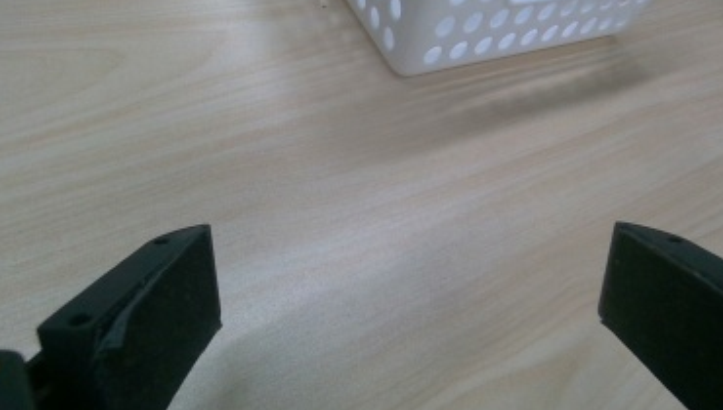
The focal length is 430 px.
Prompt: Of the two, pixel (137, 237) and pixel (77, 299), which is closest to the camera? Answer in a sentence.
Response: The nearer one is pixel (77, 299).

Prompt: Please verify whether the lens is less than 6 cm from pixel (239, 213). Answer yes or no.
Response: No

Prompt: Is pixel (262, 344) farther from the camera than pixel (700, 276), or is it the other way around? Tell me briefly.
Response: Pixel (262, 344), I'd say.

